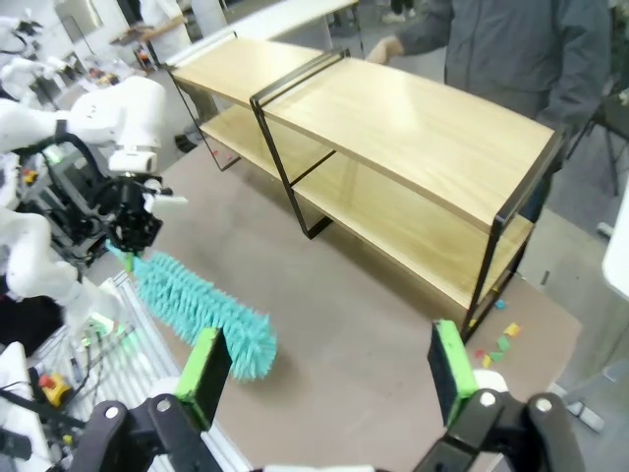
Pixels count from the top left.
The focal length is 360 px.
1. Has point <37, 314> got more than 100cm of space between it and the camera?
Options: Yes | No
Yes
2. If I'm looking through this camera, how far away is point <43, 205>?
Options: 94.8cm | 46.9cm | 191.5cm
191.5cm
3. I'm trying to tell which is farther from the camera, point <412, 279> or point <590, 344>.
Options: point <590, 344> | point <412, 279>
point <590, 344>
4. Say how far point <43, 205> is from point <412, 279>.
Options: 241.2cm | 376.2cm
241.2cm
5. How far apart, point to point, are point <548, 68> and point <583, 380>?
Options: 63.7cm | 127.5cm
127.5cm
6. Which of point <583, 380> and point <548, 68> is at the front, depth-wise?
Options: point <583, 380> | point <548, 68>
point <548, 68>
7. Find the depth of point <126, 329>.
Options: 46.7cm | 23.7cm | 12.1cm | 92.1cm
92.1cm
